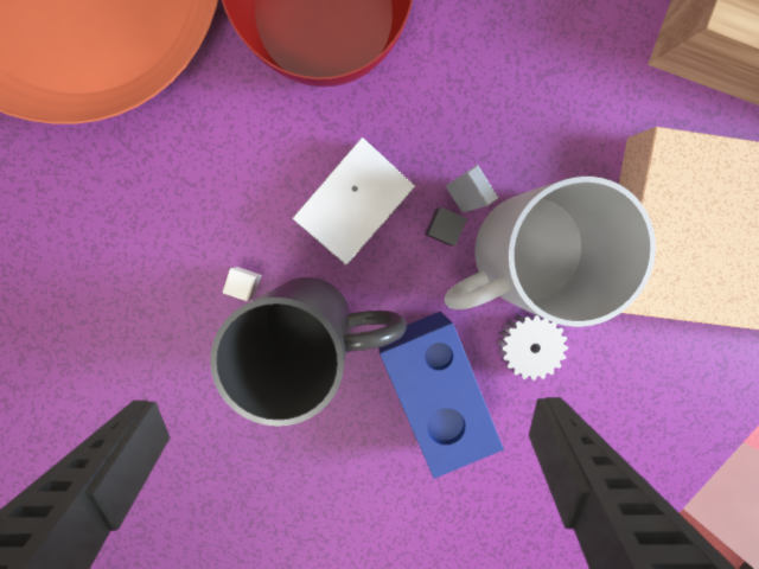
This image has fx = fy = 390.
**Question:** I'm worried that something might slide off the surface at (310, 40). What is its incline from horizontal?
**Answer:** 0°

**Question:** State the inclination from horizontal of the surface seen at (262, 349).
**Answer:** 90°

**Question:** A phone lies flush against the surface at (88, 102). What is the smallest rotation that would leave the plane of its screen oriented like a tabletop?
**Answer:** 28°

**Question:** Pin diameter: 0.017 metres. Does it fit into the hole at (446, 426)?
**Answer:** yes

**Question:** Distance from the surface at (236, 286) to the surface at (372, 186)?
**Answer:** 0.118 metres

